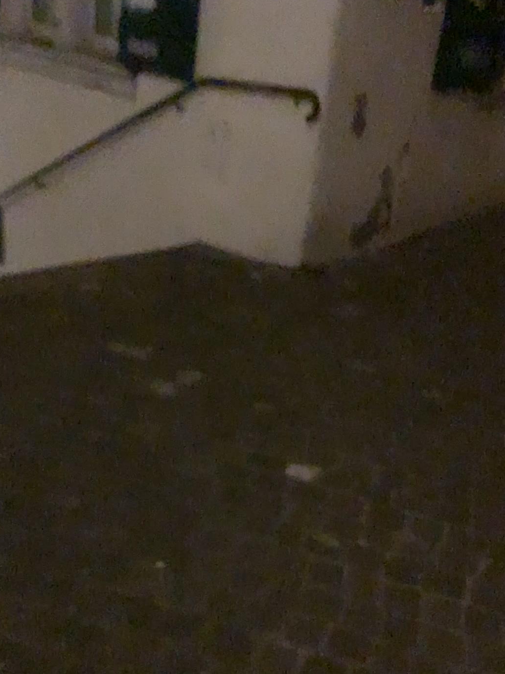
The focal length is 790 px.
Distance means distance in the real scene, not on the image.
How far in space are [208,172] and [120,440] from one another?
2.35 metres

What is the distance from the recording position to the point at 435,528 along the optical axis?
2.18 meters

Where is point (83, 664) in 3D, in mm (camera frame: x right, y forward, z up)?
(-351, 1593, -680)

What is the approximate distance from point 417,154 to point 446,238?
1.85 ft

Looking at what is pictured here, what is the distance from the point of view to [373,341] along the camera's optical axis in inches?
132

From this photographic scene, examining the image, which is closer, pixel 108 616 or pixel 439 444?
pixel 108 616

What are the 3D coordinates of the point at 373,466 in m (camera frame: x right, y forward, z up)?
(0.37, 2.43, -0.40)

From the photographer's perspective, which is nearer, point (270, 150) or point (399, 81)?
point (270, 150)

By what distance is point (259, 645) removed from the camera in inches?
66.7

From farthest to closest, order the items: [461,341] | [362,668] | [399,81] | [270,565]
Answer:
[399,81]
[461,341]
[270,565]
[362,668]

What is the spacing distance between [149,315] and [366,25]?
5.98 ft

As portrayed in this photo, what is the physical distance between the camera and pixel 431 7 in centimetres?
430

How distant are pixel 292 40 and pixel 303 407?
1986 millimetres

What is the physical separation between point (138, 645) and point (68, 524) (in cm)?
46

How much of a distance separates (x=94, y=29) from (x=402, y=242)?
2206 mm

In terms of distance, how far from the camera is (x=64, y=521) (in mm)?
2023

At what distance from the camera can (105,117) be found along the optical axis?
16.3 feet

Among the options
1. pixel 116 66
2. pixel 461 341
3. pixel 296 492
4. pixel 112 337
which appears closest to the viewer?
pixel 296 492

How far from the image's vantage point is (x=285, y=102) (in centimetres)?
394

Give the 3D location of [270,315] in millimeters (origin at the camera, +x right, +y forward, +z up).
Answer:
(79, 3511, 93)

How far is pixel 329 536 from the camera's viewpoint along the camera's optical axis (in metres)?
2.09

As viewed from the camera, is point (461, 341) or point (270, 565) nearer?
point (270, 565)

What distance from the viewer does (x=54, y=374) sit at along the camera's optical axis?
2.79 metres
